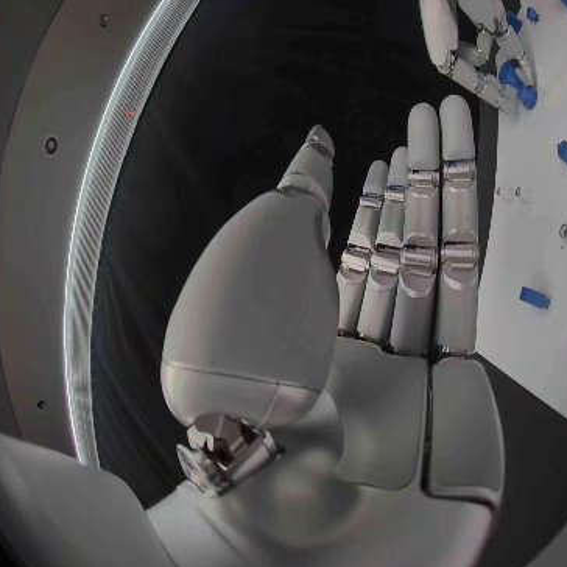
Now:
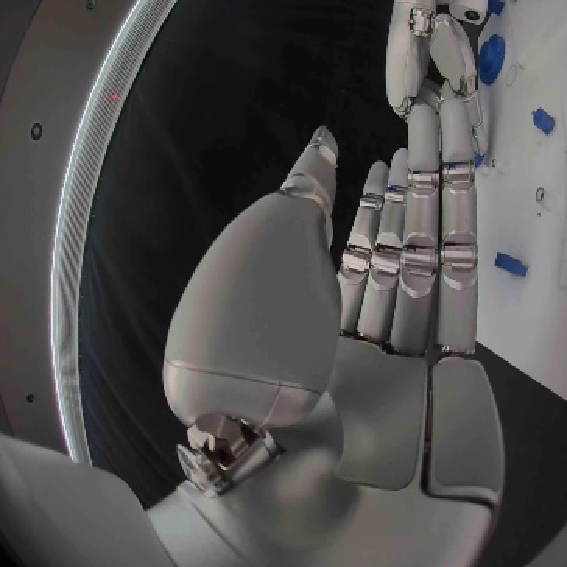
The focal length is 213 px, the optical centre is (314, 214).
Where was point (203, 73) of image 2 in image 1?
[217, 91]
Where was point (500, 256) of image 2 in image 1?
[525, 290]
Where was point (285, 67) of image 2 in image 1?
[300, 86]
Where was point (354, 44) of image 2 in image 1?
[368, 62]
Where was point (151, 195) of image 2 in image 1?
[165, 212]
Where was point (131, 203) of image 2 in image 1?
[144, 218]
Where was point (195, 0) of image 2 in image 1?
[208, 18]
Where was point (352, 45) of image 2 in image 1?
[366, 64]
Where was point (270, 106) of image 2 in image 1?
[285, 126]
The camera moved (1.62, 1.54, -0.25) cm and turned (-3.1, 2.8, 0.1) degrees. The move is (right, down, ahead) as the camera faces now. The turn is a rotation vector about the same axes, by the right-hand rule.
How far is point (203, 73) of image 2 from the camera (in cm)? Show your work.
Same point in image 1: (217, 91)
Lens distortion: too large to triangulate
Depth by eye ≈ 74.8 cm
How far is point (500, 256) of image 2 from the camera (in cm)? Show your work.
Same point in image 1: (525, 290)
Lens distortion: too large to triangulate
Depth by eye ≈ 12.8 cm
